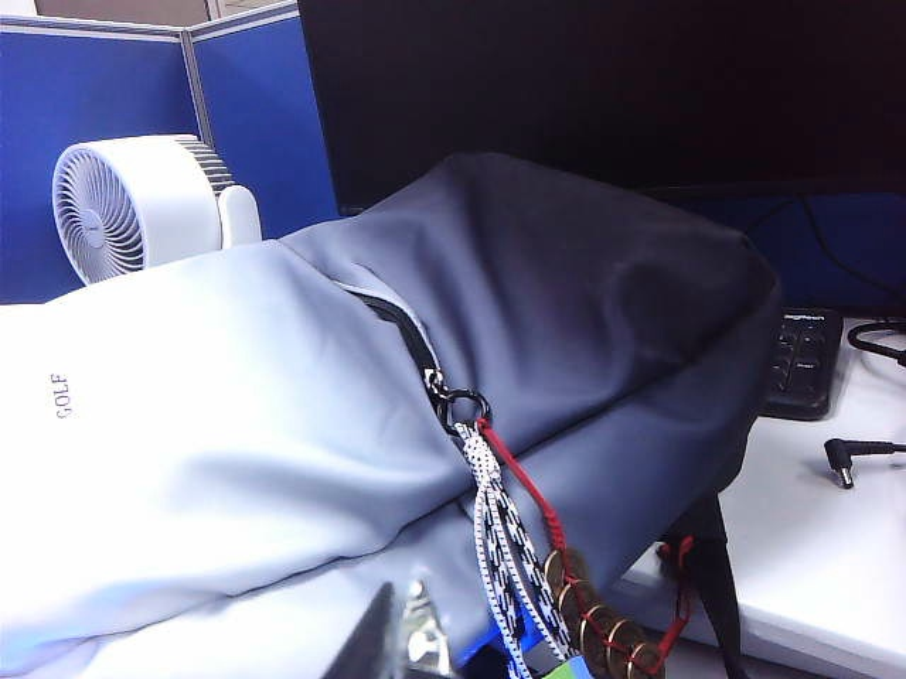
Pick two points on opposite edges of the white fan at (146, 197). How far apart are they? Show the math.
Actual size ≈ 22.8 cm
Edge pixels: (55, 220), (231, 176)
Size in pixels = √((231 - 55)² + (220 - 176)²) = 181 px
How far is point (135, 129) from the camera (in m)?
0.959
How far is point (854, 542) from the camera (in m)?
0.319
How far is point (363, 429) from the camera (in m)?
0.283
